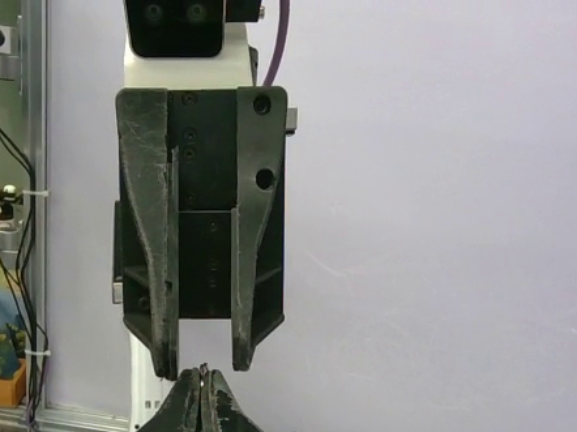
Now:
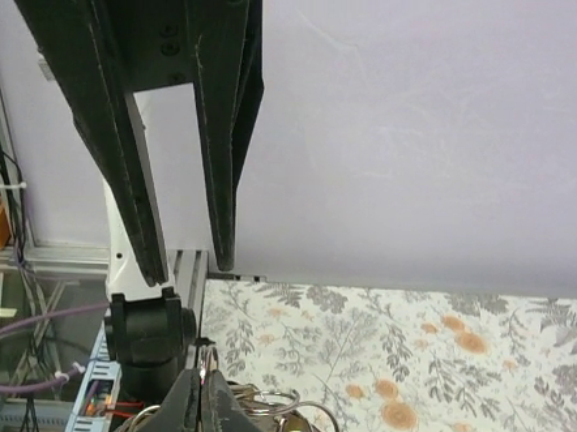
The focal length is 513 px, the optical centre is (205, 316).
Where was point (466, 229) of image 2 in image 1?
[442, 431]
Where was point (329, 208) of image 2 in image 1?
[319, 401]
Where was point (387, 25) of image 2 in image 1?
[370, 261]
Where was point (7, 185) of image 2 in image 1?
[33, 352]
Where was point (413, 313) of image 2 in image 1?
out of view
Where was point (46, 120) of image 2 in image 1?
[79, 302]
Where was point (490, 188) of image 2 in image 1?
[461, 397]
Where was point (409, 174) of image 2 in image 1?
[390, 378]
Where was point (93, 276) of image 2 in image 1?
out of view
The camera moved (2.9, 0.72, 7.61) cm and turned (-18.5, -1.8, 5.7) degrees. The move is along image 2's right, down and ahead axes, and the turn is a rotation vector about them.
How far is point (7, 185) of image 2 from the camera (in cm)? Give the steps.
Match in image 1: (33, 352)
Lens distortion: small
Corrected for the turn = (33, 352) rotated by (18.5, 1.8, -5.7) degrees = (43, 201)
Parallax in x = 43 - 7 = 36 px
Pixels from centre = 43 - 205 = -162 px
Depth = (focal length * move right - pixels from centre * move ahead) / parallax = (513 * 2.9 - (-162) * 7.61) / 36 = (1487.7 - (-1232.82)) / 36 = 2720.52 / 36 = 75.6 cm
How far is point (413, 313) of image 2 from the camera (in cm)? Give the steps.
Match in image 1: out of view, so can't triangulate
Depth ~ 71.2 cm
